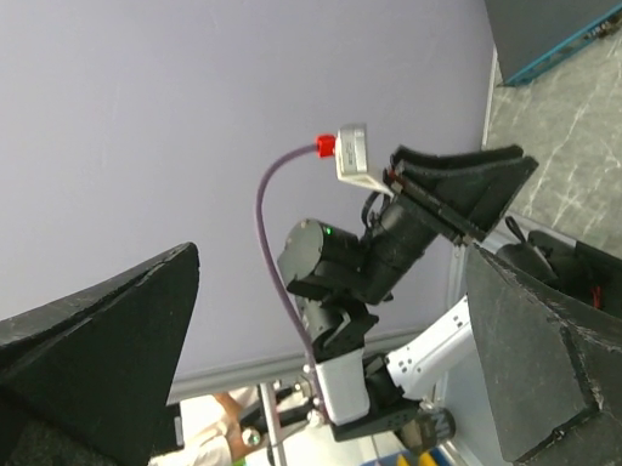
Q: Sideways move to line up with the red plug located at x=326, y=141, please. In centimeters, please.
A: left 1.6 cm
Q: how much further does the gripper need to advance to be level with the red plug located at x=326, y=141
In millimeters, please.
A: around 250 mm
